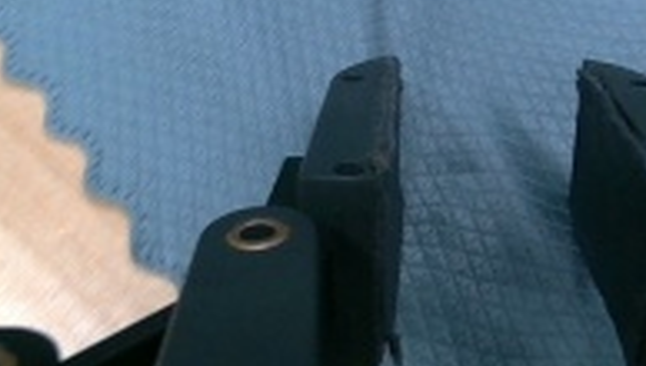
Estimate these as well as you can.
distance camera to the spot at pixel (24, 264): 4.6 inches.
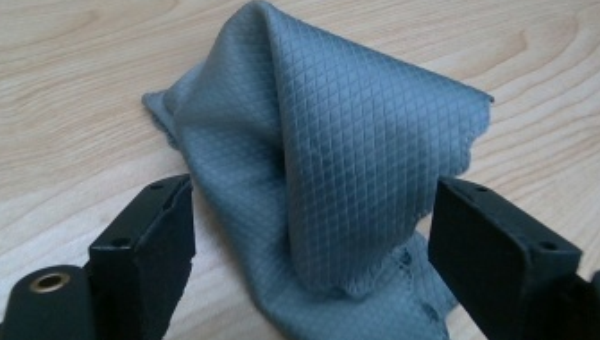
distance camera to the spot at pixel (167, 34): 7.6 inches.
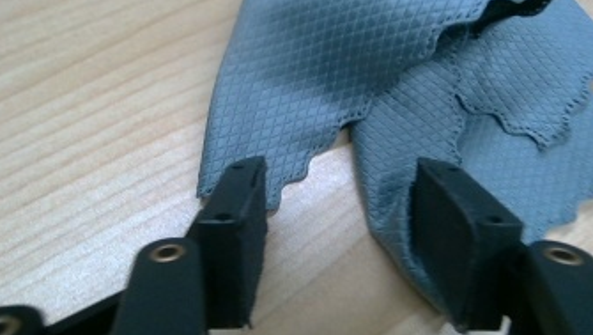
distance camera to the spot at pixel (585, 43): 4.9 inches.
